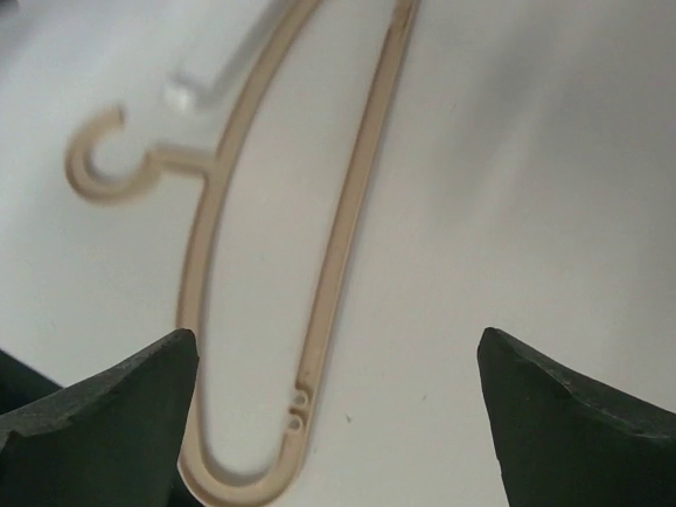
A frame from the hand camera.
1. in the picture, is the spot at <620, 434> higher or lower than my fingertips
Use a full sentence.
The spot at <620, 434> is lower in the picture.
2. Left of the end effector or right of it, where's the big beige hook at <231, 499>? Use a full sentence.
To bring the tool in line with the big beige hook at <231, 499>, nudge it left.
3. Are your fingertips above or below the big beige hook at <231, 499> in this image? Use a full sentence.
In the image, the fingertips are above the big beige hook at <231, 499>.
